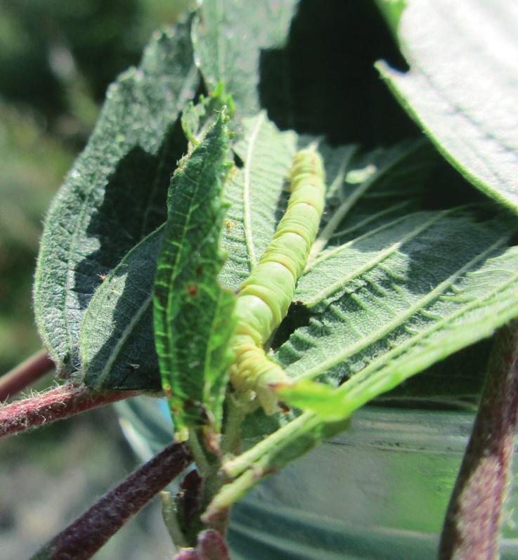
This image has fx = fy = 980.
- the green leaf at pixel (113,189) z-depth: 9.4 cm.
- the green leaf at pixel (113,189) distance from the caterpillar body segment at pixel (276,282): 2.2 cm.
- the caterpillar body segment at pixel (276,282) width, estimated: 0.4 cm.
